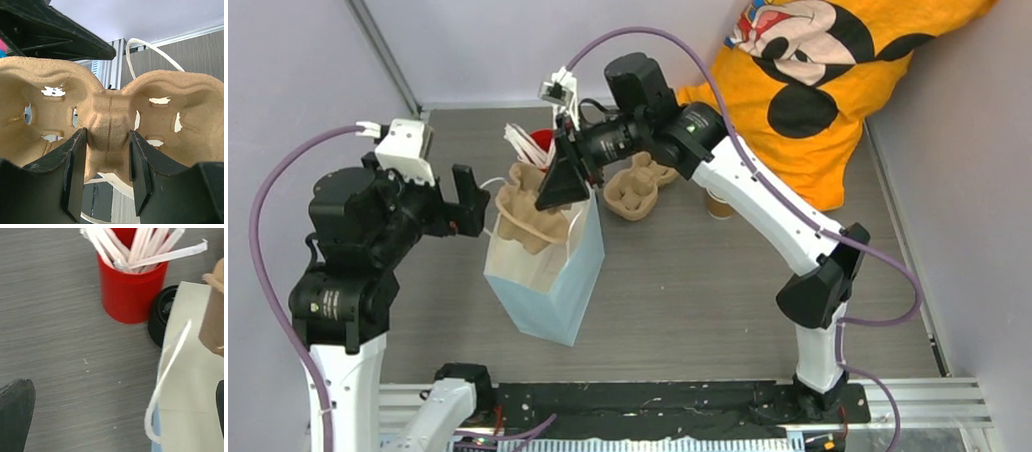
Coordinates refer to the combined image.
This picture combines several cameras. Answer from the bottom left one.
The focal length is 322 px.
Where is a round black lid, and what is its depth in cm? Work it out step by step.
Pixel: (160, 315)
Edges: (152, 340), (167, 286)
Size in pixels = sqrt((167 - 152)^2 + (340 - 286)^2) = 56 px
Actual size ≈ 8.9 cm
Distance = focal length * actual size / size in pixels = 322 * 8.9 / 56 = 51.2 cm
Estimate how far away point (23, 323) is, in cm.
55.9
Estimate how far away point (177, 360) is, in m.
0.54
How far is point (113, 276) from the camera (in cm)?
44.5
